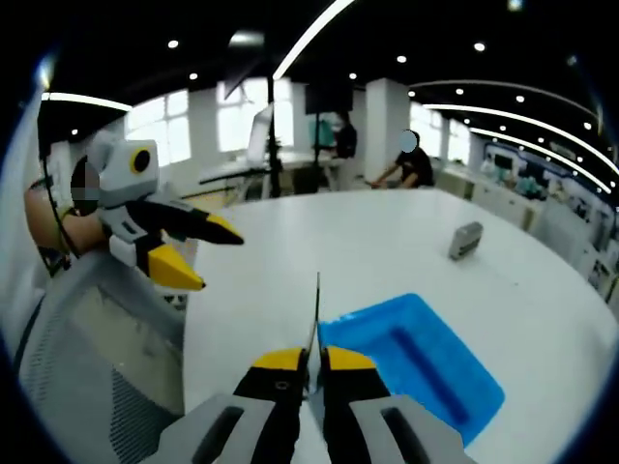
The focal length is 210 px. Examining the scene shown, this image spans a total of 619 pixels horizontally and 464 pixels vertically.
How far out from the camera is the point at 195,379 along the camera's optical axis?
162mm

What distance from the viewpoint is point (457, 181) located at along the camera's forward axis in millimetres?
2468

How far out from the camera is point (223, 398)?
0.05m

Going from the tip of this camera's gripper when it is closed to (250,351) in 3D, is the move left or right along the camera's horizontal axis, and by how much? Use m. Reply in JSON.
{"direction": "left", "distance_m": 0.074}

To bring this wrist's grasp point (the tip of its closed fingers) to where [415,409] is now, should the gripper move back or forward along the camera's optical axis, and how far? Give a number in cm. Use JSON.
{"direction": "back", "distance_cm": 7.9}

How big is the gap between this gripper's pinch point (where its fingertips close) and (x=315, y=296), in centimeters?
16.4

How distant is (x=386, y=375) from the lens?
17.4 cm

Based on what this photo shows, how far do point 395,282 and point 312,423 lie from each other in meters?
0.24

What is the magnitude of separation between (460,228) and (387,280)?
213 millimetres

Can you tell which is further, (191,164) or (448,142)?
(448,142)

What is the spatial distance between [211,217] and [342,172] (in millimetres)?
2234

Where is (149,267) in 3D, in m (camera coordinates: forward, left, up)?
(0.119, 0.124, -0.015)

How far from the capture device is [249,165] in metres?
0.76

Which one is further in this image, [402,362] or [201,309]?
[201,309]

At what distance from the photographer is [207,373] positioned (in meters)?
0.17

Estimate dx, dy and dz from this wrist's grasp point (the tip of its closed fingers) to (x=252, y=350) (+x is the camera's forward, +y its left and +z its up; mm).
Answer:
(81, 72, -56)

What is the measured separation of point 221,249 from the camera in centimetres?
40.5

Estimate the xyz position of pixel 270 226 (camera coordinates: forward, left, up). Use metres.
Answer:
(0.503, 0.105, 0.053)

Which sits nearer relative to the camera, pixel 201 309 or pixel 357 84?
pixel 201 309

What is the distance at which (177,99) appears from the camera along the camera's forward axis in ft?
7.87

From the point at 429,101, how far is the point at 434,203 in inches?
193.02

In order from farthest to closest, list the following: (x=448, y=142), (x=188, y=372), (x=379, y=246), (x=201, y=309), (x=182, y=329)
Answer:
(x=448, y=142) > (x=379, y=246) > (x=201, y=309) > (x=182, y=329) > (x=188, y=372)

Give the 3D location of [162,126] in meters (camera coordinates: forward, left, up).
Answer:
(2.542, 2.780, 2.271)

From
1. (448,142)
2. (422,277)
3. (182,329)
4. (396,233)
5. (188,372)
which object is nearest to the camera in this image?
(188,372)

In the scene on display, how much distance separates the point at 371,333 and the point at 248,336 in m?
0.15

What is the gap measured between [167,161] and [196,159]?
61.7cm

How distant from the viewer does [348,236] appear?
1.497 ft
